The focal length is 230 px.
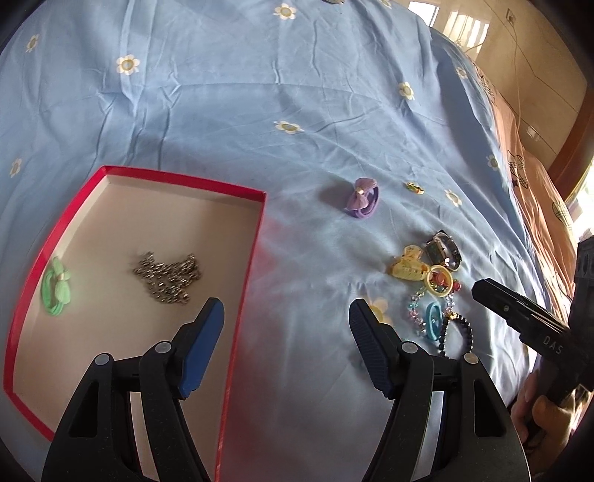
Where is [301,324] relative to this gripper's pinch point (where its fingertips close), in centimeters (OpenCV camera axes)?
(1.2, 3.0, 4.6)

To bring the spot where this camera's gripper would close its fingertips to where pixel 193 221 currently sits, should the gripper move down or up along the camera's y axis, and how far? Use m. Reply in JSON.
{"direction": "up", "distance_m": 0.057}

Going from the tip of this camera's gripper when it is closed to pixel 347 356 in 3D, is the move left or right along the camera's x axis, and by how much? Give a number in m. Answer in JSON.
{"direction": "right", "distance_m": 0.049}

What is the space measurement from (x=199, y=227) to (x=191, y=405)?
16.0 centimetres

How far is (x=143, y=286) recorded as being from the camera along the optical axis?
0.546 ft

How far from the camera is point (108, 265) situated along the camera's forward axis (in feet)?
0.544

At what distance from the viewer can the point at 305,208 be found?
0.814ft

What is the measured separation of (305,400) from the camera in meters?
0.137

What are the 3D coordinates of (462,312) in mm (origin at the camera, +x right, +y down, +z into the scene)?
(208, 81, 204)

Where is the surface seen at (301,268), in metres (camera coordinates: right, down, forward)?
(0.014, 0.023, 0.208)

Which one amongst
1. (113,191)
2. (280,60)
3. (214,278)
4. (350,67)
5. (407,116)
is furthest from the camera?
(407,116)

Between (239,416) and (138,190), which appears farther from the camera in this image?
(138,190)

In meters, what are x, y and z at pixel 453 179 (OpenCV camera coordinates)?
(0.401, -0.155, 0.429)

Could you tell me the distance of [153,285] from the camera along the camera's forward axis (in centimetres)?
16.9

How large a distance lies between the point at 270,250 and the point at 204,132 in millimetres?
213

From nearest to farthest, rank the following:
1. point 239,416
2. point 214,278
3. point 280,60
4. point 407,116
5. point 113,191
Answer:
1. point 239,416
2. point 214,278
3. point 113,191
4. point 280,60
5. point 407,116

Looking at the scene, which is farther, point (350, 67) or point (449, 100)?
point (449, 100)

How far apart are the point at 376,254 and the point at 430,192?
208mm

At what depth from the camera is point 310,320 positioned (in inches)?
7.10

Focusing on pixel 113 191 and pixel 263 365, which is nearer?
pixel 263 365

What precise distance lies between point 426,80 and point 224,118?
0.533m

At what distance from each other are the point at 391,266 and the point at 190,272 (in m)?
0.199

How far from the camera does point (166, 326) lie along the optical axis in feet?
0.503

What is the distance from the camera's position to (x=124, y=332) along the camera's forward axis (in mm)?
140

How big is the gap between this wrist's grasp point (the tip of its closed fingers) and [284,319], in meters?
0.054

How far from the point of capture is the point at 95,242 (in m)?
0.173

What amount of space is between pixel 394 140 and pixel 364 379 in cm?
43.2
